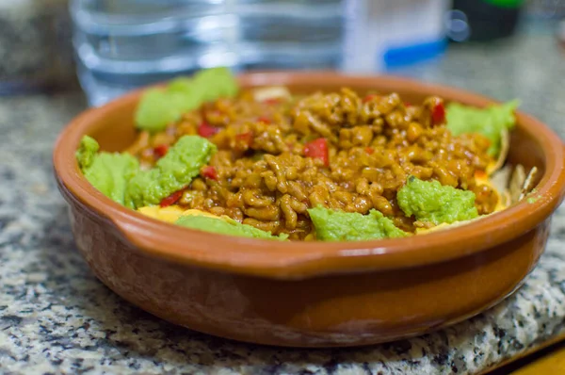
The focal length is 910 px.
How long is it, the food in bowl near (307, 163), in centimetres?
Around 15.4 cm, longest side.
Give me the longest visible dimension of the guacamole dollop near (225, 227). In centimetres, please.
close to 3.3 cm
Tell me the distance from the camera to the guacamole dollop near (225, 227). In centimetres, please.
I'd estimate 26.7 cm.
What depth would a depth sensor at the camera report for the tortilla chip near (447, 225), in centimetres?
That's 28.1 cm.
